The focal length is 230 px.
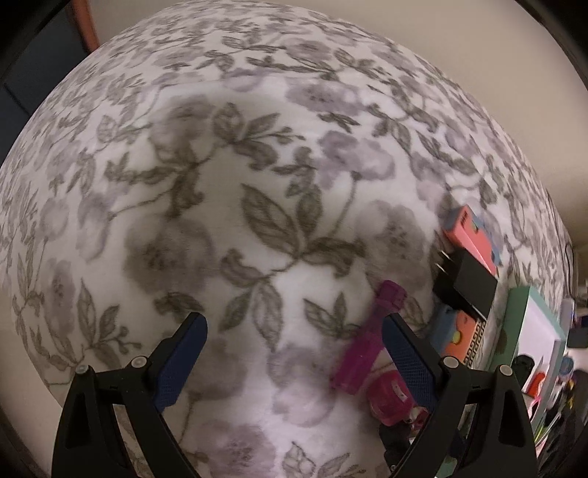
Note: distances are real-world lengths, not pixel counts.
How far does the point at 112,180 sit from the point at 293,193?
0.157 meters

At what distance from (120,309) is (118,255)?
0.129ft

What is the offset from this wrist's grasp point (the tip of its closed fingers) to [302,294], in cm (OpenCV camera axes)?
(0.6, -0.8, 1.2)

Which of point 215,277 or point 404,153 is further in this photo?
point 404,153

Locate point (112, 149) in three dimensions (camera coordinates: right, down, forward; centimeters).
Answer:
(-17.1, -9.8, 14.5)

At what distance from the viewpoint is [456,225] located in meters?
0.148

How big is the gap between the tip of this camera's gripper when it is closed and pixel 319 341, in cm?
2.9

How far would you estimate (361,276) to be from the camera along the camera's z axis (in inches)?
5.89

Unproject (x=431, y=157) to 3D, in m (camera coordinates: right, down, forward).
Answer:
(0.138, -0.095, 0.180)

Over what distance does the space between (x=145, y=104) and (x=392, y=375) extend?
31.8 centimetres

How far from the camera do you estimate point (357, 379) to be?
12.4 centimetres

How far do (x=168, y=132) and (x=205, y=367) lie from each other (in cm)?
18.8

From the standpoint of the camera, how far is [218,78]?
6.79 inches

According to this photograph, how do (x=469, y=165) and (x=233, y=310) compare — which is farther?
(x=469, y=165)

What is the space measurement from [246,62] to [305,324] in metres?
0.268

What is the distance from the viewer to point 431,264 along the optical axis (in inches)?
6.23

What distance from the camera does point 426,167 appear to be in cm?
17.7

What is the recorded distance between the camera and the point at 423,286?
15.4 cm

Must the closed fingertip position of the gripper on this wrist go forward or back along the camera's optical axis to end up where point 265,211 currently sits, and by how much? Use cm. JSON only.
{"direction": "forward", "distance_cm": 2.0}

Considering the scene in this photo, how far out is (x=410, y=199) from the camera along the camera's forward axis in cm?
16.7

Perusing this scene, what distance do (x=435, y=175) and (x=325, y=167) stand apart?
0.112 meters

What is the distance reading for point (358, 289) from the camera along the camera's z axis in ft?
0.484

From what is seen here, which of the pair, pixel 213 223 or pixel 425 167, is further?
pixel 425 167

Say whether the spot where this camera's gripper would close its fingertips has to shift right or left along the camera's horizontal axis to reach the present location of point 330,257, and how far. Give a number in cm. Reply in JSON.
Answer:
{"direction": "right", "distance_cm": 2.5}

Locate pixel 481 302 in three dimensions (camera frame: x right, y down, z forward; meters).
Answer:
(0.148, 0.039, 0.128)
